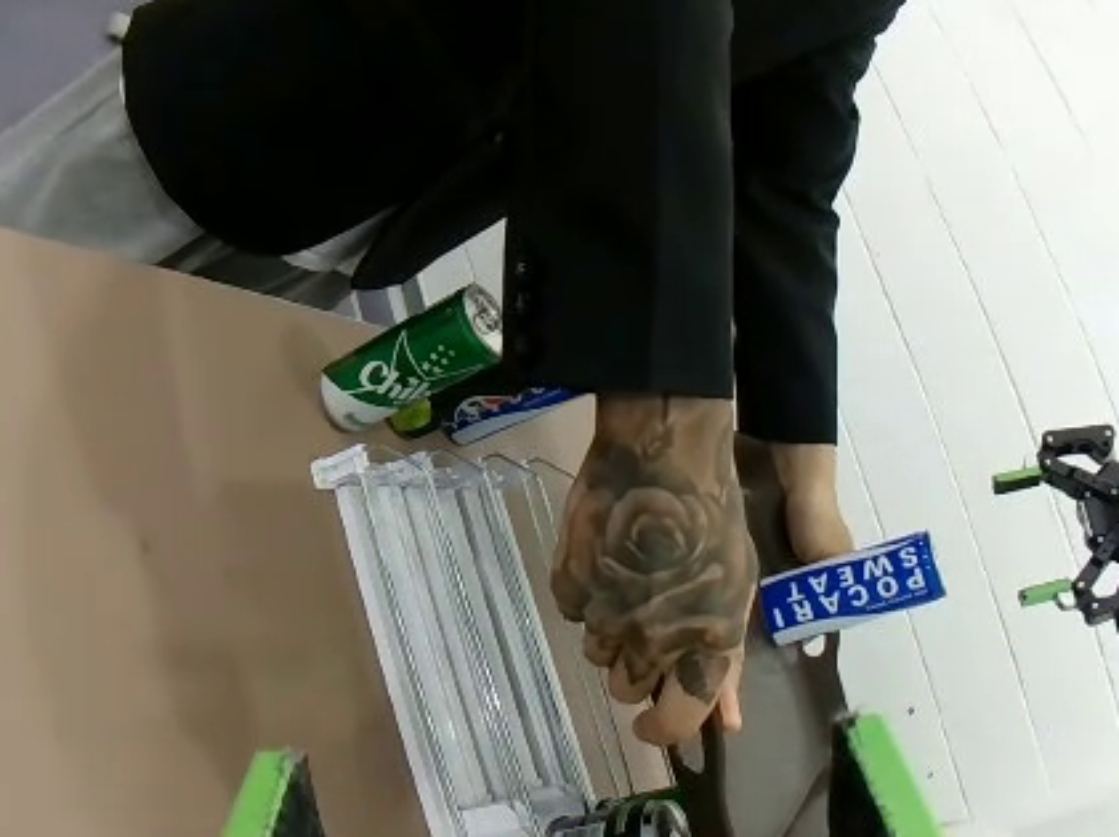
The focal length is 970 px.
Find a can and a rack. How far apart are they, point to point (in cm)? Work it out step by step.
Can: at (442, 344), depth: about 58.6 cm
Rack: at (508, 729), depth: about 68.4 cm
Difference across the image: about 27.0 cm
Depth difference = 68.4 - 58.6 = 9.8 cm
Distance = sqrt(difference across the image^2 + depth difference^2) = sqrt(27.0^2 + 9.8^2) = 28.7 cm
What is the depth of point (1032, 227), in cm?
196.9
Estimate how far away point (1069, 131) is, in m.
1.950
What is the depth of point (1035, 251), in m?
1.965
